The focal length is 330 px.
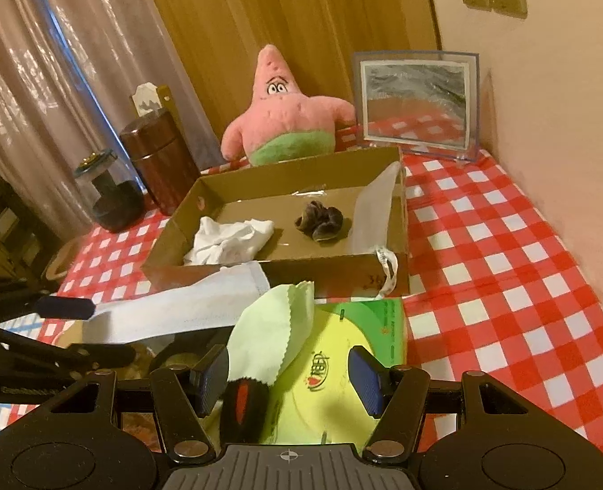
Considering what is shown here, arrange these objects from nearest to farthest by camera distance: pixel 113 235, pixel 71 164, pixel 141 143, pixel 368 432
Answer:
1. pixel 368 432
2. pixel 141 143
3. pixel 113 235
4. pixel 71 164

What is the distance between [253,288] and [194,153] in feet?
3.399

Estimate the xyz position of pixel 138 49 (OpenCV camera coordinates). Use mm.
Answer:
(-729, -918, 1204)

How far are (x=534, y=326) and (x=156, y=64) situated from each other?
163.6 cm

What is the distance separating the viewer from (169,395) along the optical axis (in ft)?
0.238

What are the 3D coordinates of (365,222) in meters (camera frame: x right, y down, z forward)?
(0.076, -0.026, 0.388)

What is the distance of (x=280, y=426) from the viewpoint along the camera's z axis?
0.636 feet

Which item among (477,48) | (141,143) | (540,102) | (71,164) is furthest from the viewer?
(71,164)

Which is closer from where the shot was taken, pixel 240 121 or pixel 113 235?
pixel 240 121

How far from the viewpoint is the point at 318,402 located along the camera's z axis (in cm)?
20.0

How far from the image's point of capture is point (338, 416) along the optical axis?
0.189m

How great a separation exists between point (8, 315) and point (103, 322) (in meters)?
0.089

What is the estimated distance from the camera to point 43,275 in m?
1.767

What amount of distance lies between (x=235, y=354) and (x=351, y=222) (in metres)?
0.271

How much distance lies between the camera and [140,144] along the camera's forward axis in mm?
526

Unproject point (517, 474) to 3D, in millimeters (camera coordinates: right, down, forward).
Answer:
(40, 40, 40)

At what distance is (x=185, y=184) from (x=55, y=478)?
2.013 ft

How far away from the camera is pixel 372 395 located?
94 mm

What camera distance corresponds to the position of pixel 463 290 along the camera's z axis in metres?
0.325

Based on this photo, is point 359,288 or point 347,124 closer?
point 359,288

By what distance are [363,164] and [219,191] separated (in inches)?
9.89

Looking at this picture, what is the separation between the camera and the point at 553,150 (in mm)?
309

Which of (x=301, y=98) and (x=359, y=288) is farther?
(x=301, y=98)
